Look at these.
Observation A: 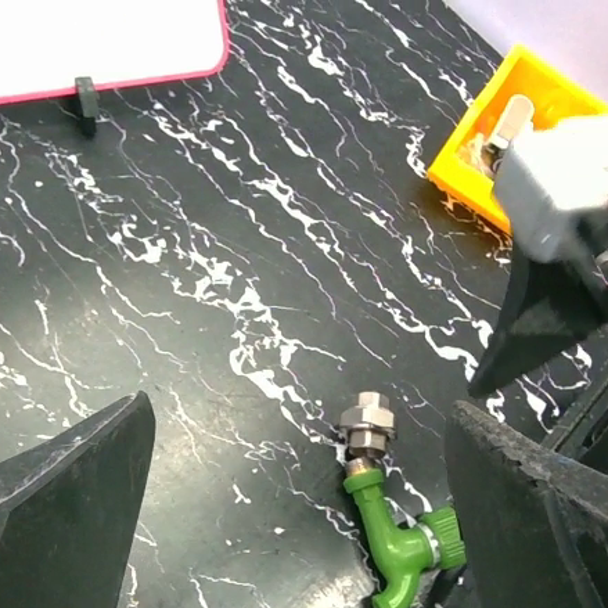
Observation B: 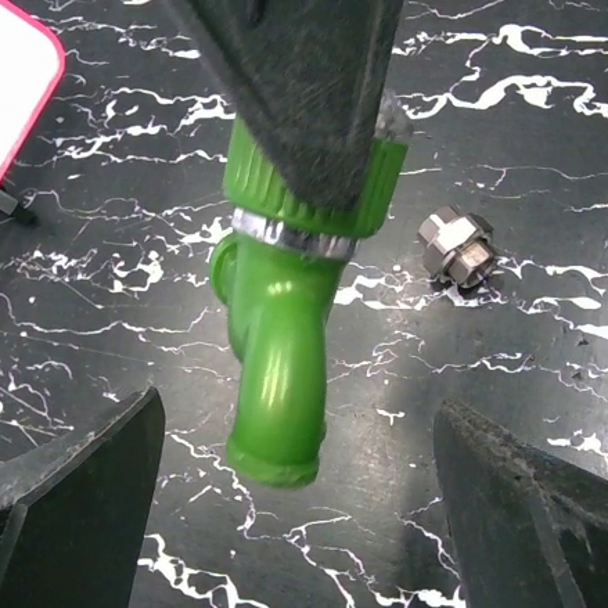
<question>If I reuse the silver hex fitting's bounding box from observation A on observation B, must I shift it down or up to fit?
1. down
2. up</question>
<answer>2</answer>
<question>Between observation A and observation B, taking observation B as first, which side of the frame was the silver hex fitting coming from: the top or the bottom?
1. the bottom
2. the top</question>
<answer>2</answer>
